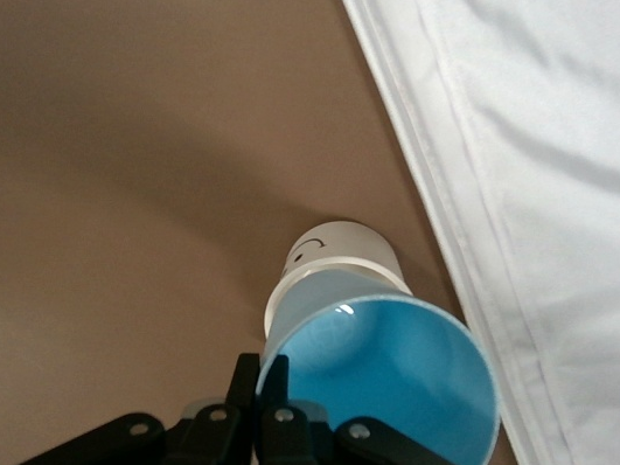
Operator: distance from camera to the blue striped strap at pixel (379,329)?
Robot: I don't see any blue striped strap in this image.
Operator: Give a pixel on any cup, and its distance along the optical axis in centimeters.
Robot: (391,374), 21.9cm
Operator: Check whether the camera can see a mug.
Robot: yep
